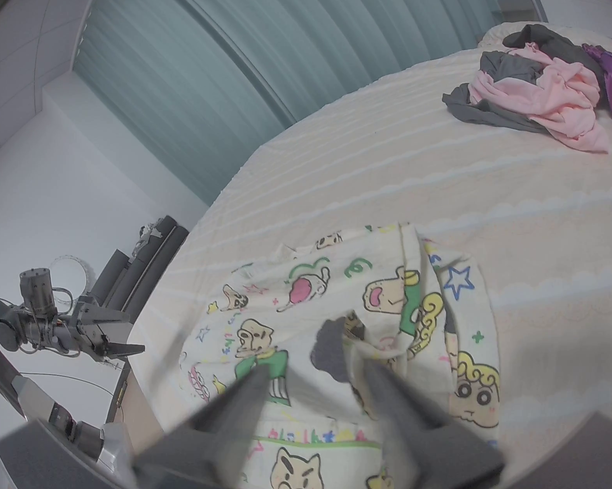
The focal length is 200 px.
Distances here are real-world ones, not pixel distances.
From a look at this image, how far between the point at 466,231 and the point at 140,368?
2.241 ft

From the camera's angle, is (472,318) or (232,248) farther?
(232,248)

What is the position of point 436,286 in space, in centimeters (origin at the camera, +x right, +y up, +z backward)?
(8.9, -2.7, -12.0)

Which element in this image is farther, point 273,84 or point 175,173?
point 175,173

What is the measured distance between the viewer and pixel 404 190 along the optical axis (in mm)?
223

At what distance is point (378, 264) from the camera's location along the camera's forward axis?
136 millimetres

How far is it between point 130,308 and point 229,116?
1.980m

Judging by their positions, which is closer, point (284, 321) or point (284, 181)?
point (284, 321)

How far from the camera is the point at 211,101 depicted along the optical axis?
135.6cm

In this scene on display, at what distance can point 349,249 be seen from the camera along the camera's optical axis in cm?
14.8

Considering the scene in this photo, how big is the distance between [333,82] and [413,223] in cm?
139.3

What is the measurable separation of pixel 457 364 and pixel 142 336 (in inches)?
29.36

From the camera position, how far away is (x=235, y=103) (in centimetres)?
135.2

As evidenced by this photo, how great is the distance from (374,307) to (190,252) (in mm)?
703

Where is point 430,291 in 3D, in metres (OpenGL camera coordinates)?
(0.085, -0.031, -0.121)

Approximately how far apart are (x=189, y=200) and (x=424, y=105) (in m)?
2.519

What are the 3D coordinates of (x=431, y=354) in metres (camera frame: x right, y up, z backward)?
(0.079, -0.068, -0.103)

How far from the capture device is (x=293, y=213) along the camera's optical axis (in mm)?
352

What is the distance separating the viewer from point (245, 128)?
1.513m

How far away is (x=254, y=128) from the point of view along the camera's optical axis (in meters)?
1.500

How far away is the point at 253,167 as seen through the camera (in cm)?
93.6

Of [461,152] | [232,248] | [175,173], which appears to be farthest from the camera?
[175,173]

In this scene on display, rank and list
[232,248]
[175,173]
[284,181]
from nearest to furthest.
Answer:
[232,248] < [284,181] < [175,173]
